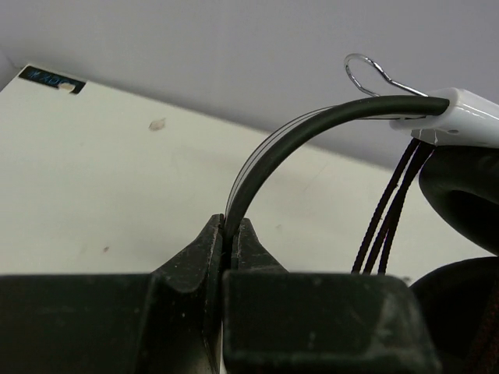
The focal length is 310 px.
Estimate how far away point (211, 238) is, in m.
0.112
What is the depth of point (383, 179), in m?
0.512
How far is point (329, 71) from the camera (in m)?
0.421
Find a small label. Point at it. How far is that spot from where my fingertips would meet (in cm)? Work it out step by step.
Where the fingertips would meet: pixel (232, 224), depth: about 14.9 cm
Small label: pixel (39, 75), depth: about 53.7 cm
Ahead = object depth - fingertip depth = 53.7 - 14.9 = 38.8 cm
Right of the fingertips: about -35.7 cm
Down from the fingertips: about -21.9 cm
Distance = sqrt(ahead^2 + right^2 + down^2) = sqrt(38.8^2 + (-35.7)^2 + (-21.9)^2) = 57.1 cm
